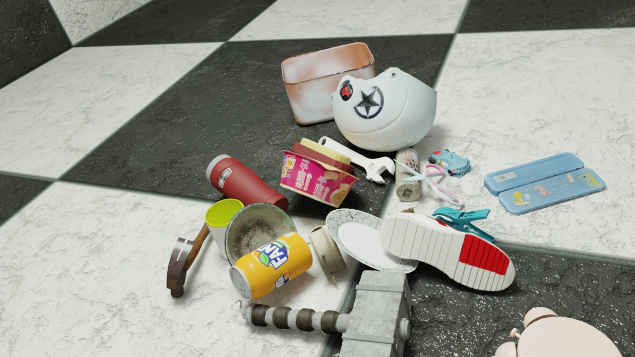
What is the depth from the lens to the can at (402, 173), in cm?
102.8
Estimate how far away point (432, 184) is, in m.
0.96
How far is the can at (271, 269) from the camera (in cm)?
83.6
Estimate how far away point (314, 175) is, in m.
0.95
